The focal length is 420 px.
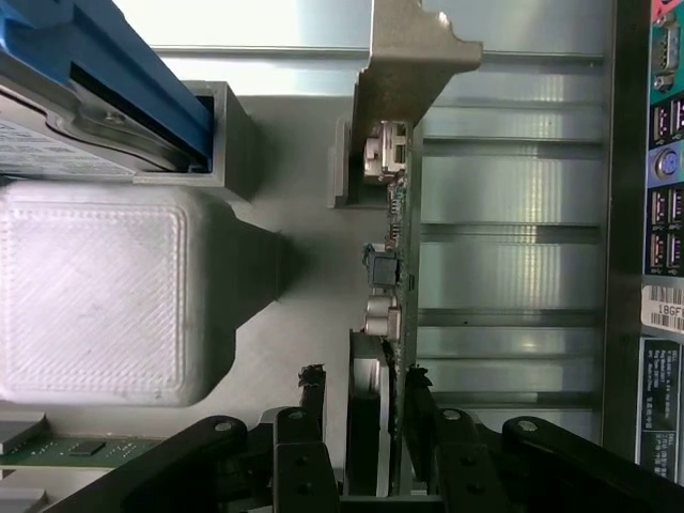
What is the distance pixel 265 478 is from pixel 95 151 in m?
0.10

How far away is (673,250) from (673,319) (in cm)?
2.7

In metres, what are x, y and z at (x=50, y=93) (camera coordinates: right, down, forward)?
(-0.055, -0.032, 0.079)

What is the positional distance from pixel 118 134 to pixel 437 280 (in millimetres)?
142

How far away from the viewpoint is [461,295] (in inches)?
7.72

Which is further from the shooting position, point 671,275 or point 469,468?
point 671,275

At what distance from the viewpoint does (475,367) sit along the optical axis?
197 millimetres

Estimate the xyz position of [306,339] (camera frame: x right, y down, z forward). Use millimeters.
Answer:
(-16, 35, 192)

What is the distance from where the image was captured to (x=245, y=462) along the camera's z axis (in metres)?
0.09

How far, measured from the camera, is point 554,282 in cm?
19.5

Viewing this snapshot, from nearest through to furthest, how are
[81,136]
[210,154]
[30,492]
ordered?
1. [81,136]
2. [210,154]
3. [30,492]

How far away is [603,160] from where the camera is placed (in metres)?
0.19

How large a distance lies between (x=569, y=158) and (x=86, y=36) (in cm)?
19.2

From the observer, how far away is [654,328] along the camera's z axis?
0.17 meters

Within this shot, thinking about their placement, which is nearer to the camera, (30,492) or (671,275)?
(671,275)

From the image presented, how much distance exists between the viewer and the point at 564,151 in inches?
7.58

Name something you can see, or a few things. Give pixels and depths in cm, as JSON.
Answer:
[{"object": "slim dark gpu card", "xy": [384, 267], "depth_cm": 12.7}]

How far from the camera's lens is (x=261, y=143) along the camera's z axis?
0.19 meters
